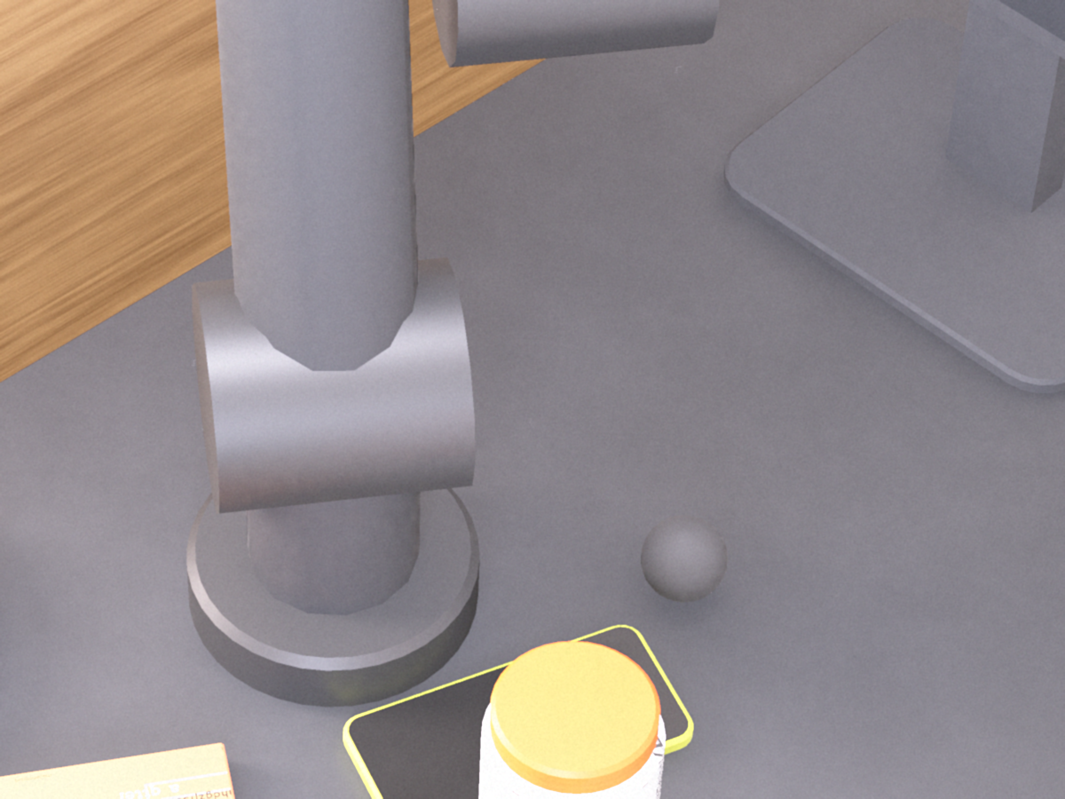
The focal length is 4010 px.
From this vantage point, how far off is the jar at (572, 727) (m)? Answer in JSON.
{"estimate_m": 1.63}
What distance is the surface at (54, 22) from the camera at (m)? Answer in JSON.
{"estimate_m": 2.20}
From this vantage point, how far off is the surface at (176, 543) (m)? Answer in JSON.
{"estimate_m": 1.85}
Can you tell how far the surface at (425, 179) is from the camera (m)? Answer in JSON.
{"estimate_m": 2.01}
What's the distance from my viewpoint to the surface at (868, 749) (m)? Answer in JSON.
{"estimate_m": 1.79}
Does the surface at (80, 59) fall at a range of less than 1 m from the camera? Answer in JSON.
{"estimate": false}
